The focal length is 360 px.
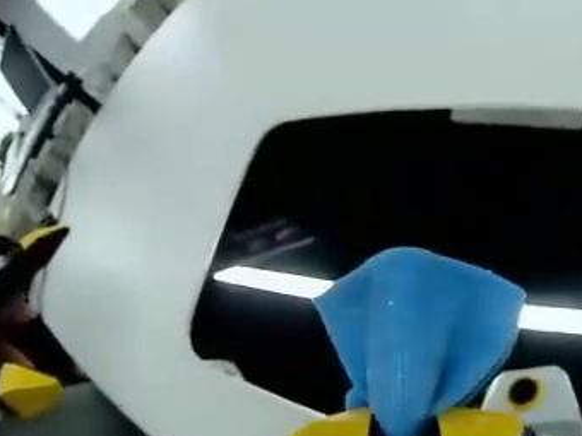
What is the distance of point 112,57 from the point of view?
12.894ft

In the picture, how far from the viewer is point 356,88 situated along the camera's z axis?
226mm

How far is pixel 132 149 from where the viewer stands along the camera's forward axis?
421 mm

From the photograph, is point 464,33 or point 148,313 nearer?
point 464,33

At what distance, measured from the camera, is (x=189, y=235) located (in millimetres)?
256

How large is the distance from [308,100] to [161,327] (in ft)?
0.614

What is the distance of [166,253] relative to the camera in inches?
10.44

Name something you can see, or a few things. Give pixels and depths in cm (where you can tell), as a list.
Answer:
- blue cloth [418,337]: 9.6 cm
- mirror [452,235]

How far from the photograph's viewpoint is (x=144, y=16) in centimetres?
372.2

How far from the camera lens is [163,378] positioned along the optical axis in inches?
8.34

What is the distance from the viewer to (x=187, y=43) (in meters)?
0.528

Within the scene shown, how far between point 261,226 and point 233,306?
4.8 centimetres

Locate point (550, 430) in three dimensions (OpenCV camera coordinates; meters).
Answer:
(0.084, 0.073, 0.083)

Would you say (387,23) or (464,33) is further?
(387,23)

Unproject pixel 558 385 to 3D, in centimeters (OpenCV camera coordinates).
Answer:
(8.9, 5.8, 8.8)

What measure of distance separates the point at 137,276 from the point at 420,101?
24.7 cm

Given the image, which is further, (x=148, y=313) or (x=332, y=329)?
(x=148, y=313)

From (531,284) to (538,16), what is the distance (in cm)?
18.9
